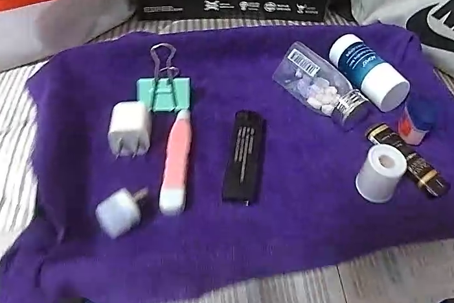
(1) Would moving the dark gold-labelled bottle near (421, 169) left or right bring it to the horizontal centre of the image?
Solution: Left
(2) To drag the pink tube across to the pill bottle near (324, 91), does it go up or down in the image?
Solution: Up
(3) Is the blue-and-white bottle near (366, 68) found to the left or right of the pink tube in this wrist-cam image?
Solution: Right
(4) In terms of the image's left and right, which way does the dark gold-labelled bottle near (421, 169) go to reach the pill bottle near (324, 91)?
Solution: Left
